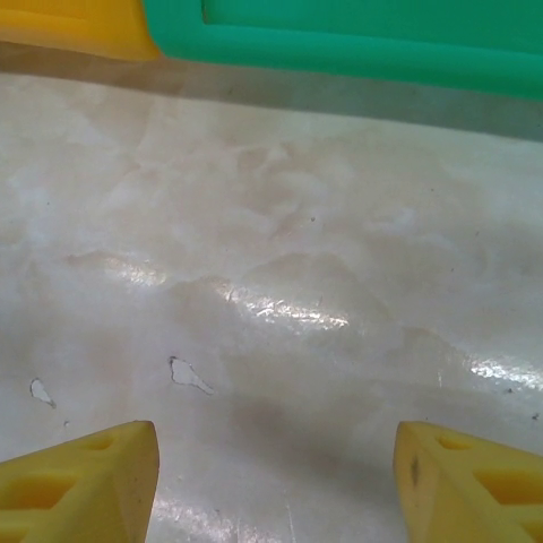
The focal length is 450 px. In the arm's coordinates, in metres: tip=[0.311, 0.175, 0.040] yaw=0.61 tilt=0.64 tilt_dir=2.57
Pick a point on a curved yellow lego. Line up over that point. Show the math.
Curved yellow lego: at (98, 27)
Going straight down, the gripper lands at: (306, 418)
Offset right in the image: about -0.044 m
Offset up in the image: about 0.099 m
Image right, in the arm's axes = (cos(yaw), sin(yaw)) = (cos(0.61), sin(0.61)) = (0.820, 0.573)
Image up, in the arm's axes = (-sin(yaw), cos(yaw)) = (-0.573, 0.820)
Move = offset right * image right + offset up * image up = -0.044 * (0.820, 0.573) + 0.099 * (-0.573, 0.820) = (-0.093, 0.056) m
Goal = tip + move = (0.311, 0.175) + (-0.093, 0.056) = (0.218, 0.231) m
Length of the move = sqrt((-0.093)^2 + 0.056^2) = 0.109 m
Lined up before the move (within 0.02 m)? 0.109 >= 0.02, so no
